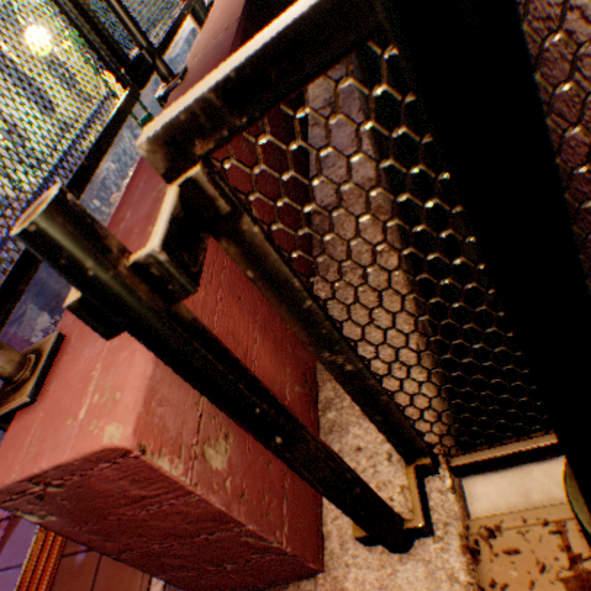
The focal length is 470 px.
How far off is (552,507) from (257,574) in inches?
30.7

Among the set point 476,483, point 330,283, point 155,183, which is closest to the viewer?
point 330,283

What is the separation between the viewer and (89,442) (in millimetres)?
831

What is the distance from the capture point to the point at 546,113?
2.37 feet

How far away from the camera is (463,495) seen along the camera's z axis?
1318 mm

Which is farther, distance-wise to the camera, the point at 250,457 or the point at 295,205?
the point at 250,457

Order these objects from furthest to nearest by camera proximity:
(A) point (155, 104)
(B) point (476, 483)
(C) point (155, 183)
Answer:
(A) point (155, 104) > (C) point (155, 183) > (B) point (476, 483)

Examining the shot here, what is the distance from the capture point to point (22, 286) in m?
1.52

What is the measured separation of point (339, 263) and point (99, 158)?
181cm

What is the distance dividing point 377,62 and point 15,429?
10321 millimetres

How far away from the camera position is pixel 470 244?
1125 cm

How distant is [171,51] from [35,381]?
17567 mm

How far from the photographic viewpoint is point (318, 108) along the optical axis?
3.61 meters

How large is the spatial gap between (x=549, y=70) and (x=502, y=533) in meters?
1.38

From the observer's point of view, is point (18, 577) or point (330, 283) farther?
point (18, 577)

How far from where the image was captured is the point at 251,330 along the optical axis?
1434 millimetres

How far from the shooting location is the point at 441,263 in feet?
25.2

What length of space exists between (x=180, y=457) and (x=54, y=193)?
1.89ft

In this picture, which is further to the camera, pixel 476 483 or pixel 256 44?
pixel 476 483

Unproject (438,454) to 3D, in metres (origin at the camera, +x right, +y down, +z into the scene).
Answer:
(0.39, 0.45, 1.29)

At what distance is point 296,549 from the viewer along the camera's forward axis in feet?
3.74

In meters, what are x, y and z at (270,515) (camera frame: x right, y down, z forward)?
(-0.06, 0.55, 1.10)

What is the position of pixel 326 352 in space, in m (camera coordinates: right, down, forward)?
(0.06, 0.12, 0.98)
